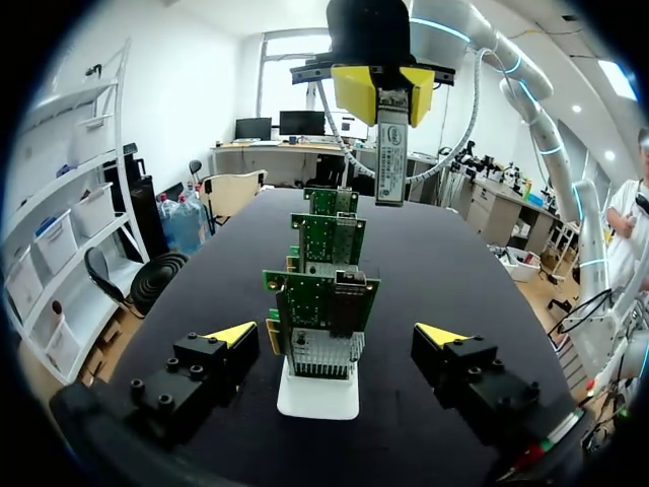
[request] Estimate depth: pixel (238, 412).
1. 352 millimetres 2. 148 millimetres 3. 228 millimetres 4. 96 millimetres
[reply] 2. 148 millimetres
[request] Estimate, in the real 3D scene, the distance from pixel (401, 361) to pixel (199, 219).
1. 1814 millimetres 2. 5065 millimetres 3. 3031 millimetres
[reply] 1. 1814 millimetres
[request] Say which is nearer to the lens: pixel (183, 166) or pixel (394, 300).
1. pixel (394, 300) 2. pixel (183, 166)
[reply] 1. pixel (394, 300)
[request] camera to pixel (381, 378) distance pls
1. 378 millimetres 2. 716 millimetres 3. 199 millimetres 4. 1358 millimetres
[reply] 3. 199 millimetres
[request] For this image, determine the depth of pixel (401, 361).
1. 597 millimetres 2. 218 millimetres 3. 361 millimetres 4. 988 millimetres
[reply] 2. 218 millimetres
